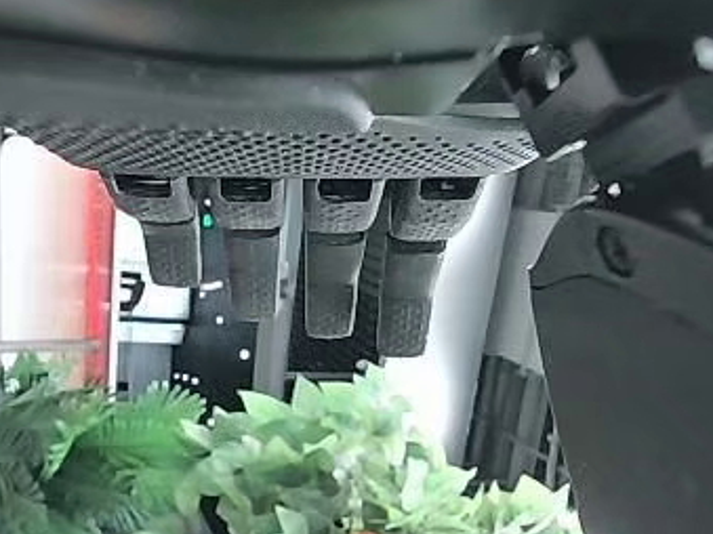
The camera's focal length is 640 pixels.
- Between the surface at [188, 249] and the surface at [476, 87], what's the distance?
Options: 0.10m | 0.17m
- 0.10m
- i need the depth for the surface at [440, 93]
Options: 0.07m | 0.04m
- 0.07m
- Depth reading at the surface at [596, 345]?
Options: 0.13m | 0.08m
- 0.08m
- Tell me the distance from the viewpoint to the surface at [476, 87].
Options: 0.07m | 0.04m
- 0.07m
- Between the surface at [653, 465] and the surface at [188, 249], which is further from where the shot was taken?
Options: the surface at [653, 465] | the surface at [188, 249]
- the surface at [188, 249]
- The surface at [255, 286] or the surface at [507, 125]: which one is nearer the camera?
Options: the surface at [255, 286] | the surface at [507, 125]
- the surface at [507, 125]
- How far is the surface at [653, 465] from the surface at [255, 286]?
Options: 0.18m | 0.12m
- 0.12m
